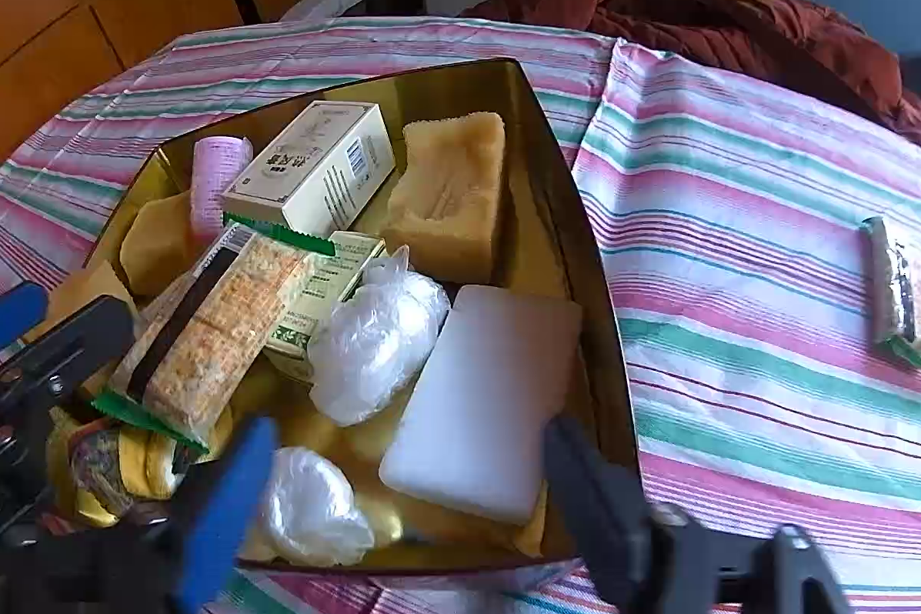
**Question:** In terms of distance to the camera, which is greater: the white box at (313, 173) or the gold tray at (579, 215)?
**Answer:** The white box.

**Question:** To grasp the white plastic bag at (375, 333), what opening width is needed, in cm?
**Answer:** 4.4 centimeters.

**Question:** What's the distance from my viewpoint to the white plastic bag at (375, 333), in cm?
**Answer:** 17.7 centimeters.

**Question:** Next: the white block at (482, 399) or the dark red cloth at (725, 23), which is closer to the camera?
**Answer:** The white block.

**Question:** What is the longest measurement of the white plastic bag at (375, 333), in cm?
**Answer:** 6.9 centimeters.

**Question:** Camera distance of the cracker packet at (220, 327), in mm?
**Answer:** 178 millimeters.

